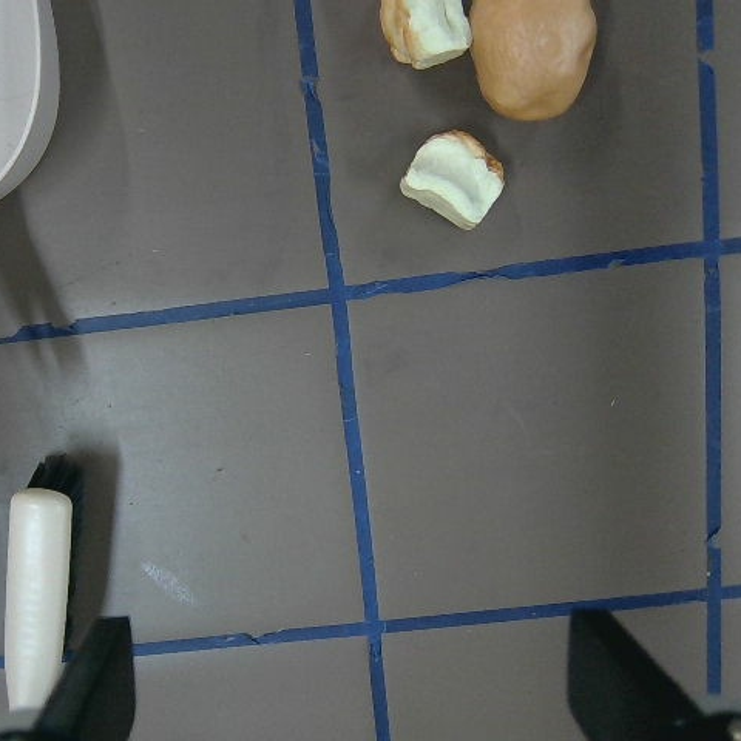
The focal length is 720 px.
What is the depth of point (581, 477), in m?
0.48
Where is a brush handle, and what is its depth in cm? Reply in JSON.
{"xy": [39, 536], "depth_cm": 44.4}
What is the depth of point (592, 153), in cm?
44.2
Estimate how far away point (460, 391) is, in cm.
47.4
